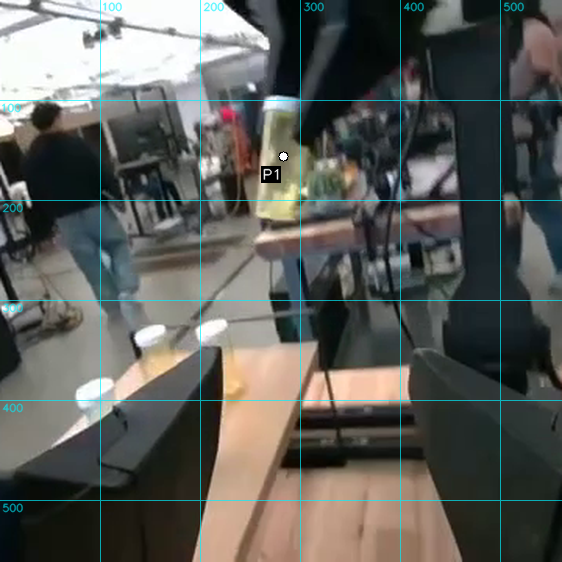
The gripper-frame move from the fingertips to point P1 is 0.9 cm to the left, 3.5 cm up and 10.5 cm forward.
